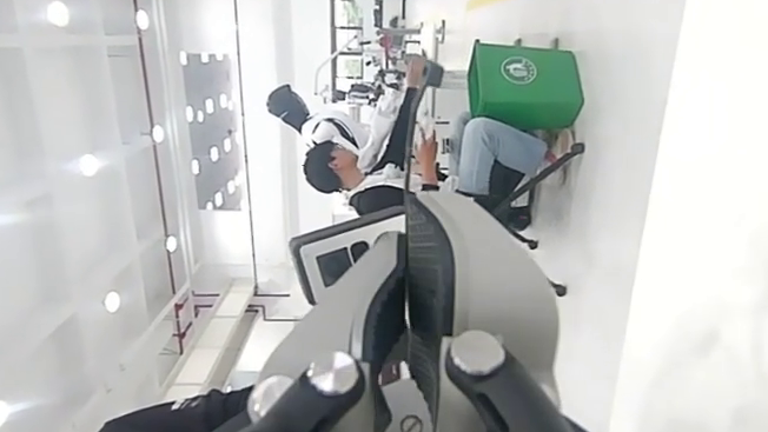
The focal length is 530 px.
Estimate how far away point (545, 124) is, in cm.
231.0
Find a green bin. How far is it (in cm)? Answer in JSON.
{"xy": [528, 87], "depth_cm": 224.3}
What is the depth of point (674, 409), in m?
0.41
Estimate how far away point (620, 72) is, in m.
1.95
